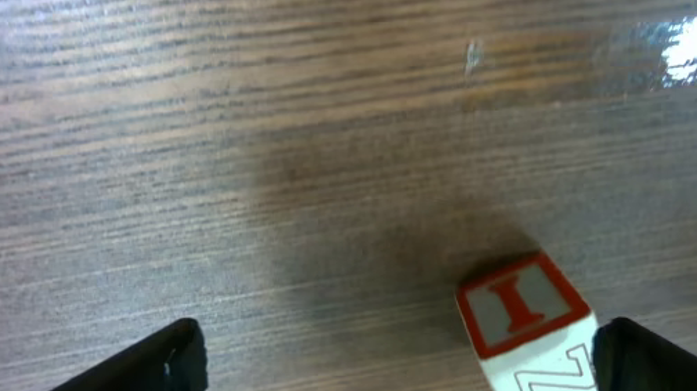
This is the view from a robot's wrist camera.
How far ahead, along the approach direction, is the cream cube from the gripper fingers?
1.6 centimeters
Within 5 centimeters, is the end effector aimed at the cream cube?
Yes
